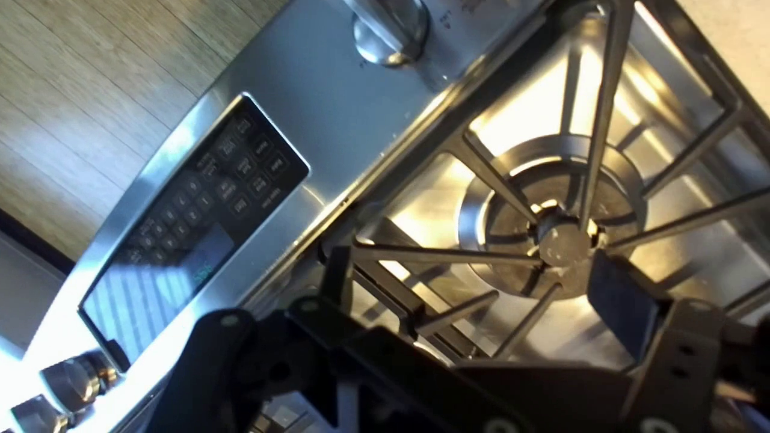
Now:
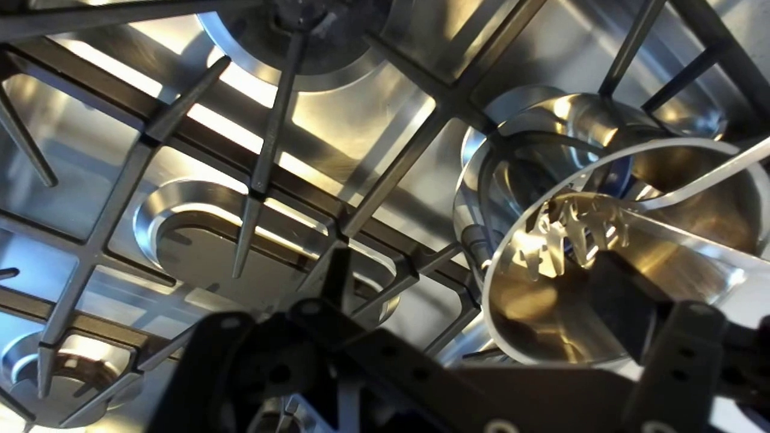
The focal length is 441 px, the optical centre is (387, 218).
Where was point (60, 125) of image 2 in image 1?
hidden
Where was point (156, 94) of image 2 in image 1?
[404, 280]
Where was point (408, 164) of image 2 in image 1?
hidden
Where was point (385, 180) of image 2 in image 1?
hidden
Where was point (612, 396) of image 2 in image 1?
on the gripper
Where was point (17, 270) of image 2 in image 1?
hidden
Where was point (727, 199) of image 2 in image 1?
out of view
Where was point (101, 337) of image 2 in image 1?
out of view
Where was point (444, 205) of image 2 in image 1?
hidden
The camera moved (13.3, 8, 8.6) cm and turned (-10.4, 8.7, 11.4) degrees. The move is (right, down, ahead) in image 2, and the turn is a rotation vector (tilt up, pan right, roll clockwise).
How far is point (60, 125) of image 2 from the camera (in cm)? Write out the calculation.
Match in image 1: hidden, so can't triangulate
Depth by eye ≈ 33.4 cm
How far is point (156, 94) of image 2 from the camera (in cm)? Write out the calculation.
Match in image 1: (404, 280)
Lens distortion: small
With the camera's turn undone = (404, 280) rotated by (10.4, -8.7, -11.4) degrees = (341, 202)
Parallax in x = 341 − 156 = 185 px
Pixels from centre = 341 − 387 = -46 px
Depth = (focal length × move right − pixels from centre × move ahead) / parallax = (441 × 13.3 − (-46) × 8.6) / 185 = (5865.3 − (-395.6)) / 185 = 6260.9 / 185 = 33.8 cm
